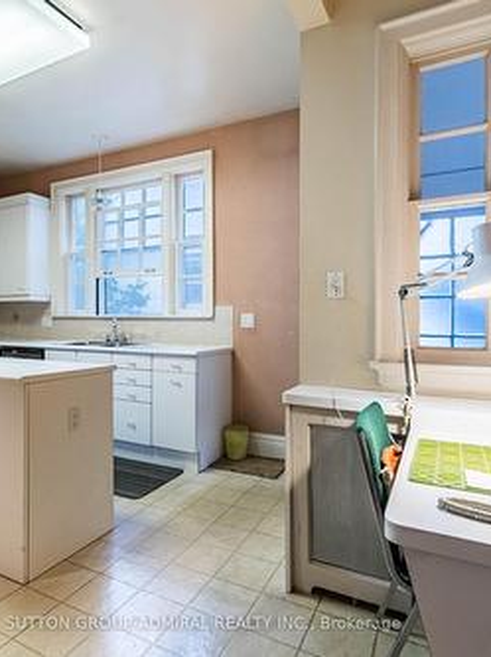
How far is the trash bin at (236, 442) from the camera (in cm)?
353.3
